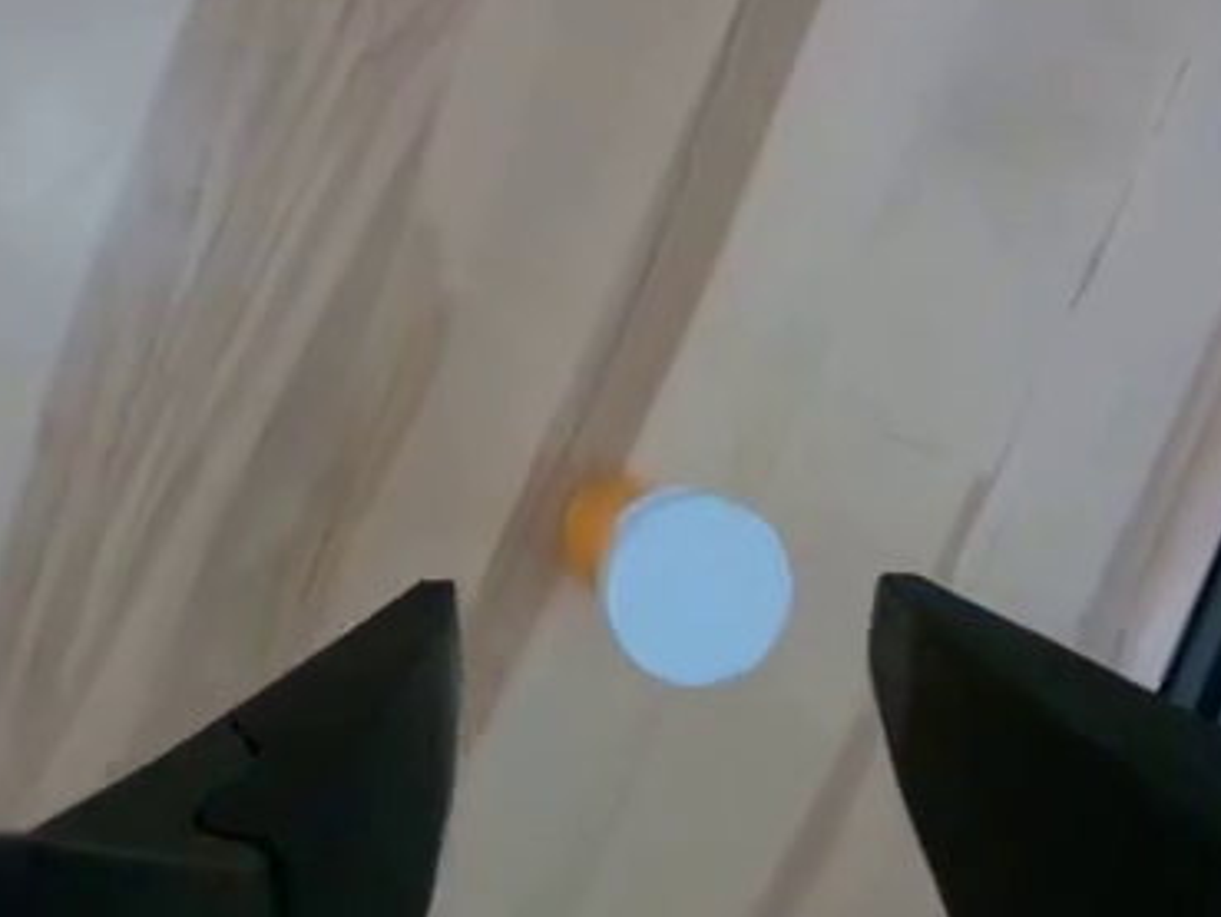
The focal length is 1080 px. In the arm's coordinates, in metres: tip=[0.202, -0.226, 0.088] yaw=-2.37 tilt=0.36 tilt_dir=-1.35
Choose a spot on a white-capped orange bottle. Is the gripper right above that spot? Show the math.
White-capped orange bottle: at (679, 580)
Going straight down, the gripper lands at: (584, 565)
Error right in the picture ≈ 0.012 m
Error up in the picture ≈ -0.002 m
Picture right, in the arm's axes = (cos(yaw), sin(yaw)) = (cos(-2.37), sin(-2.37)) = (-0.717, -0.697)
Picture up, in the arm's axes = (-sin(yaw), cos(yaw)) = (0.697, -0.717)
Move = error right × picture right + error up × picture up = 0.012 × (-0.717, -0.697) + (-0.002) × (0.697, -0.717) = (-0.010, -0.007) m
Goal = tip + move = (0.202, -0.226) + (-0.010, -0.007) = (0.192, -0.233) m
Length of the move = √((-0.010)² + (-0.007)²) = 0.012 m
Lined up (within 0.02 m)? 0.012 < 0.02, so yes
